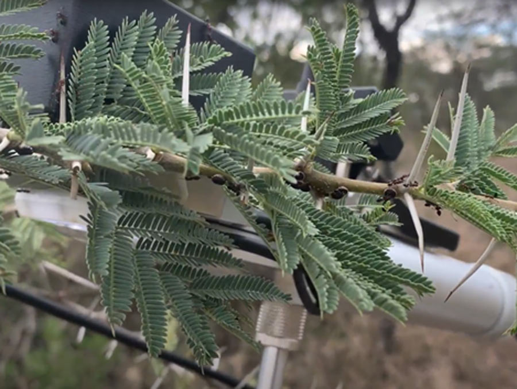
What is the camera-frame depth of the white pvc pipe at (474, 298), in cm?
61.5
